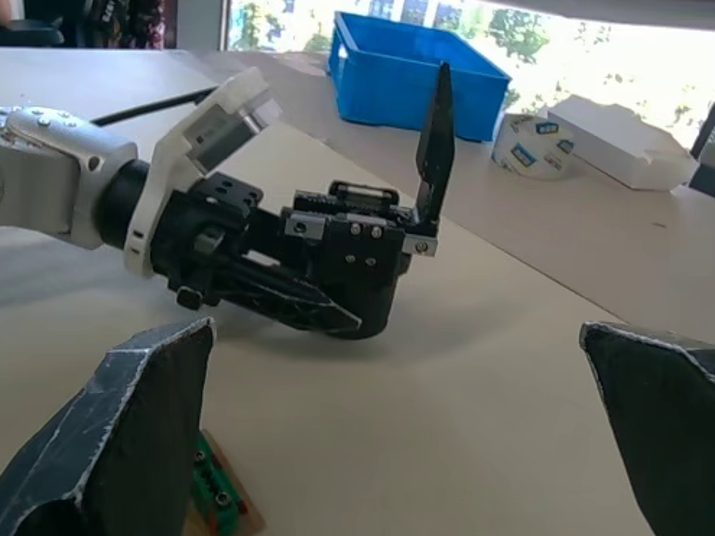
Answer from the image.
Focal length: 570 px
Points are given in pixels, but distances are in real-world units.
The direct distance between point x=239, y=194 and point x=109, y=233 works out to 0.069 meters.
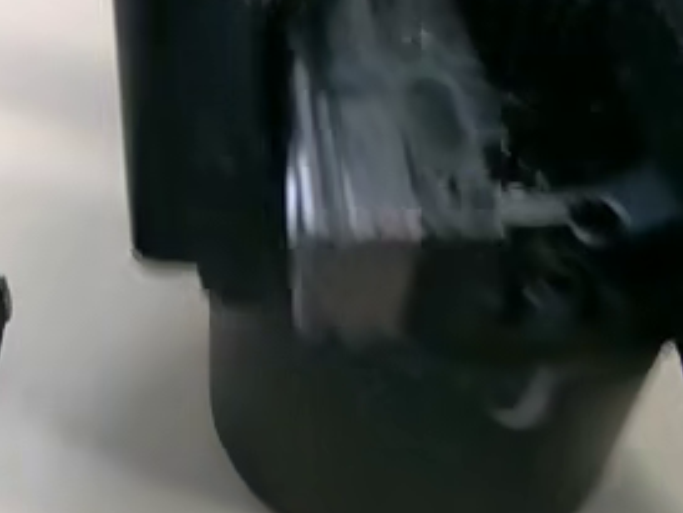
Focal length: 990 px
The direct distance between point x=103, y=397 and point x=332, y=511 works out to 0.031 meters.
